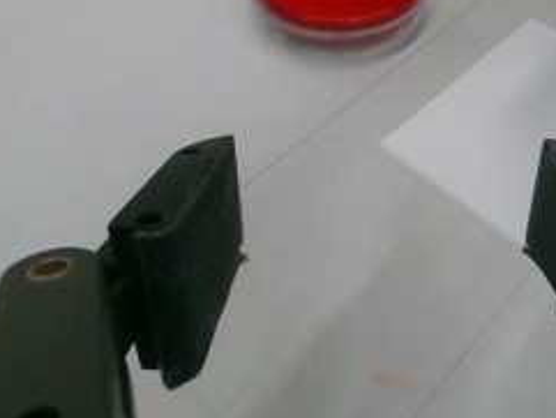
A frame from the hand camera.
What is the direct line distance between point (517, 211) and the sheet seen at (522, 116)? I need it in centimeters. Round it. Leave out the unit. Answer: 5
What depth would a depth sensor at the camera report for the sheet seen at (522, 116)? I need it in centimeters. Round it. Leave out the unit. Answer: 19
Kindly provide the distance between point (42, 211) and point (121, 292). I need it in centimeters. Round it. Leave out the unit. Answer: 12
How far away does point (409, 128) sit from the point where this was shot? I need it in centimeters. Round it. Leave out the unit. Answer: 19
Any idea how far point (310, 125) is from point (437, 407)? I need it in centimeters. Round it. Leave out the unit. Answer: 11
Tell me: point (517, 211) or point (114, 155), which is nearer the camera? Answer: point (517, 211)
Nearer to camera: point (121, 292), or point (42, 211)? Answer: point (121, 292)
